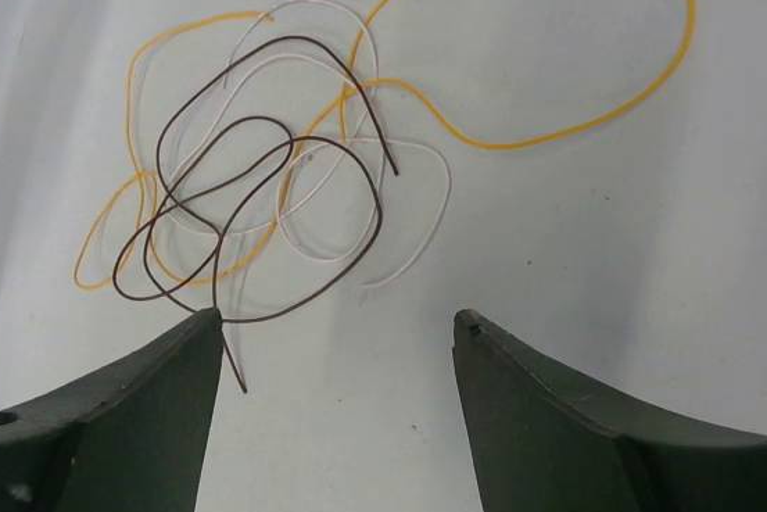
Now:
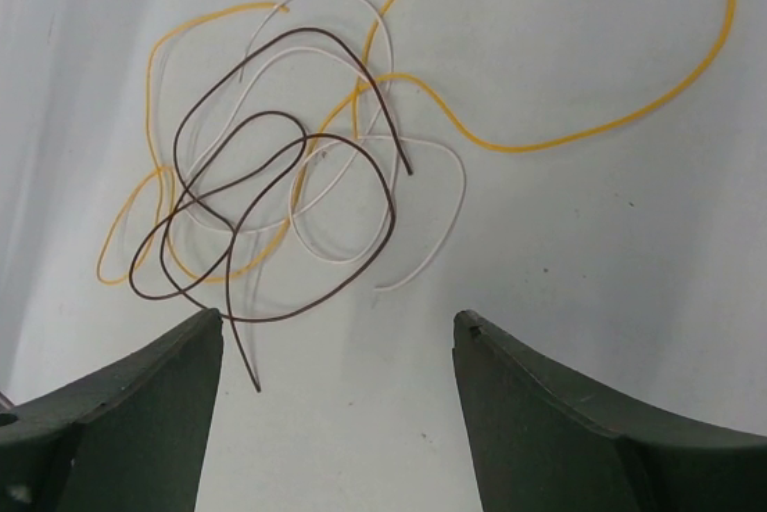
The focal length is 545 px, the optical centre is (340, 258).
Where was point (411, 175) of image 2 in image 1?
[397, 175]
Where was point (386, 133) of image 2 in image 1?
[372, 136]
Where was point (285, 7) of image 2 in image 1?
[269, 16]
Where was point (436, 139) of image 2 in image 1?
[421, 141]
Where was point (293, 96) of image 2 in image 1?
[278, 101]
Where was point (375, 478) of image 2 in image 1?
[365, 472]
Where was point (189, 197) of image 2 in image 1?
[172, 201]
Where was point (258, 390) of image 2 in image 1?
[244, 391]
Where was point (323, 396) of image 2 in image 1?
[312, 393]
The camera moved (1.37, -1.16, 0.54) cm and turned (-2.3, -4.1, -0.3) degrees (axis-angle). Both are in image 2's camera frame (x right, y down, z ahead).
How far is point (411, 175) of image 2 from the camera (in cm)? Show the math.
Match in image 1: (397, 175)
Lens distortion: small
Corrected for the turn = (397, 175) rotated by (2.3, 4.1, 0.3) degrees = (438, 152)
Disparity in x = 438 - 411 = 27 px
Pixels from centre = 438 - 340 = 98 px
Depth = (focal length * move right - pixels from centre * move ahead) / disparity = (545 * 1.37 - 98 * 0.54) / 27 = (746.65 - 52.92) / 27 = 693.73 / 27 = 25.7 cm
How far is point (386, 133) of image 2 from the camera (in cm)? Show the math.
Match in image 1: (372, 136)
Lens distortion: small
Corrected for the turn = (372, 136) rotated by (2.3, 4.1, 0.3) degrees = (413, 112)
Disparity in x = 413 - 386 = 27 px
Pixels from centre = 413 - 340 = 73 px
Depth = (focal length * move right - pixels from centre * move ahead) / disparity = (545 * 1.37 - 73 * 0.54) / 27 = (746.65 - 39.42) / 27 = 707.23 / 27 = 26.2 cm
